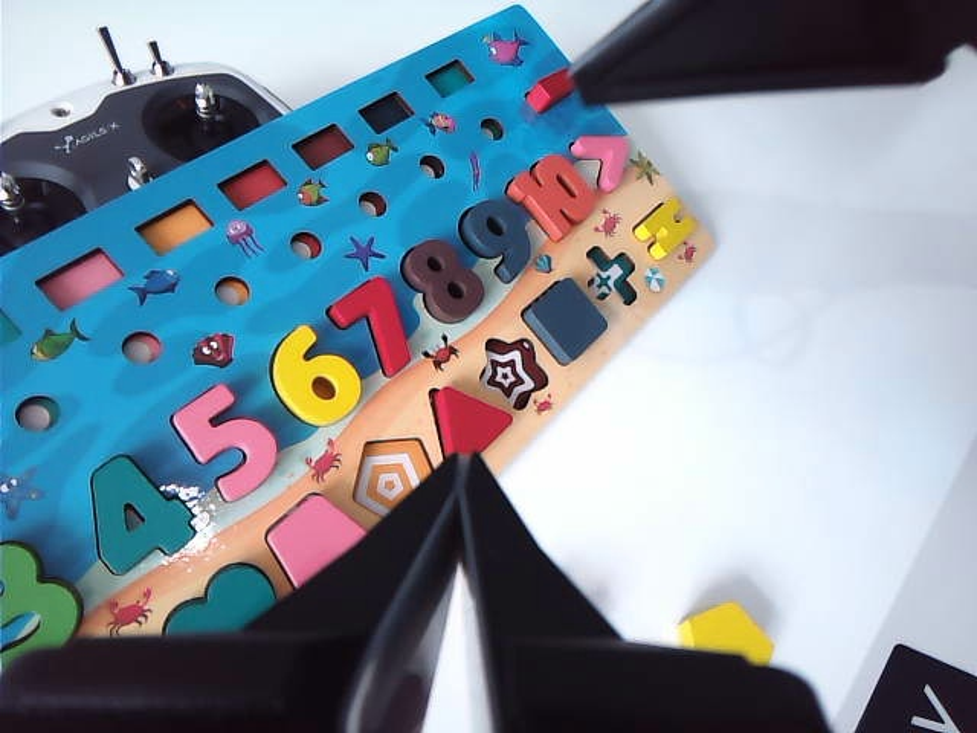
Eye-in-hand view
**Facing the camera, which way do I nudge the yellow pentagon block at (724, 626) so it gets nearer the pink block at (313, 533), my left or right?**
right

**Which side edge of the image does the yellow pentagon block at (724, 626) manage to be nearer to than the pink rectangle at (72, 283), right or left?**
right

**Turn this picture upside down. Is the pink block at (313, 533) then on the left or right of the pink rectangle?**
left

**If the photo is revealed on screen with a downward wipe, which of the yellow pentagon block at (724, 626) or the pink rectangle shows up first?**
the pink rectangle

